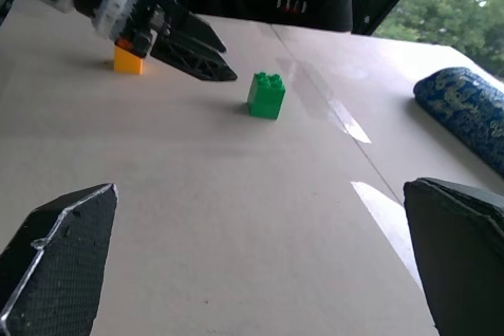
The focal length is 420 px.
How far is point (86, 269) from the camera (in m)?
0.081
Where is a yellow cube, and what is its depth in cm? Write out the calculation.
Pixel: (123, 61)
Edge pixels: (114, 59), (142, 62)
Apparent span = sqrt((142 - 114)^2 + (62 - 59)^2) = 28 px
True span: about 3.0 cm
Depth = focal length * true span / apparent span = 420 * 3.0 / 28 = 45.0 cm
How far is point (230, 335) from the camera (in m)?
0.245
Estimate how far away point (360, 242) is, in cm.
32.9
